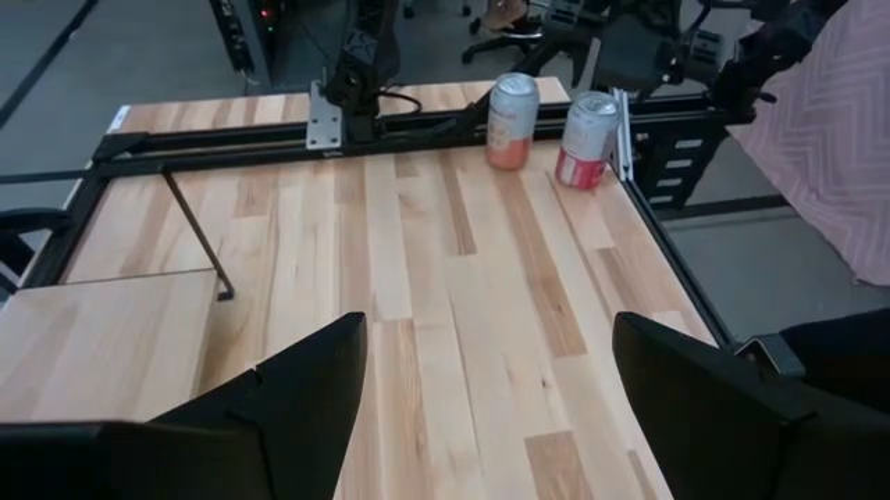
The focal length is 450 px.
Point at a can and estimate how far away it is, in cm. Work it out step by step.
Location: (515, 102)
Edge pixels: (508, 168), (516, 74)
Span in pixels = sqrt((516 - 508)^2 + (168 - 74)^2) = 94 px
Real span ≈ 12.9 cm
Distance from the camera = focal length * real span / span in pixels = 450 * 12.9 / 94 = 61.8 cm
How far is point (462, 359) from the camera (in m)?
0.463
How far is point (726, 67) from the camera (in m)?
0.700
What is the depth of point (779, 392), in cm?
6.6
